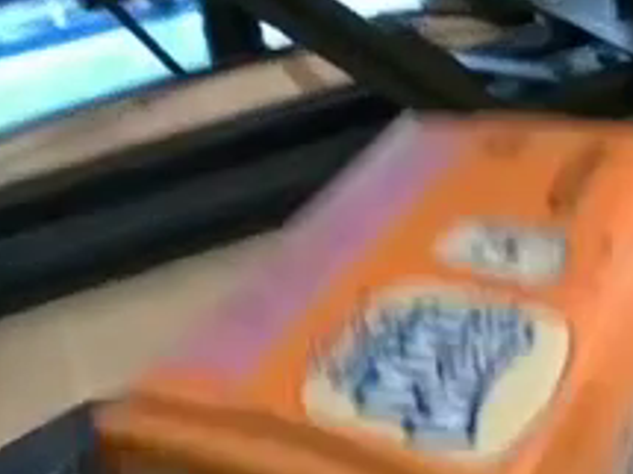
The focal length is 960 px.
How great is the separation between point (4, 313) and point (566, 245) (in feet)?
0.925

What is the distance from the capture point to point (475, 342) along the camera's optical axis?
0.092 meters

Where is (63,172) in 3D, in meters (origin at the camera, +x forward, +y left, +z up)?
(0.397, 0.104, 0.026)

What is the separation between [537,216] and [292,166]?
264 millimetres

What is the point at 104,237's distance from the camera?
1.157 ft

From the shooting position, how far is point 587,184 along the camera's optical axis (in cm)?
11.3

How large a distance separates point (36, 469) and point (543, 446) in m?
0.044

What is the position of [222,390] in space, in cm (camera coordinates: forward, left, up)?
(9.2, 0.9, -1.5)

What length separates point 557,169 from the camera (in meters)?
0.116

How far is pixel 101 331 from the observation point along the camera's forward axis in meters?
0.326

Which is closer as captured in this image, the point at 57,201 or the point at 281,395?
the point at 281,395

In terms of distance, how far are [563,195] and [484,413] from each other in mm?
37

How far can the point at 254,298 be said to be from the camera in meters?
0.104

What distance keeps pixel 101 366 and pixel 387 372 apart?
0.766ft

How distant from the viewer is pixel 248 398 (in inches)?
3.54

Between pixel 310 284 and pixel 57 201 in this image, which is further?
pixel 57 201

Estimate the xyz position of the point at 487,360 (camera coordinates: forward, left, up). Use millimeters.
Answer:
(90, -16, -12)

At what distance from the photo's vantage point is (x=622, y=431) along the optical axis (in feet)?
0.337

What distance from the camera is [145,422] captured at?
0.303 ft
